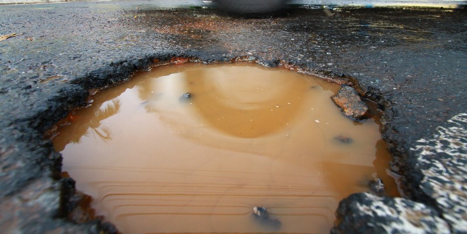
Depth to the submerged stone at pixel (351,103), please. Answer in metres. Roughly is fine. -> 0.70
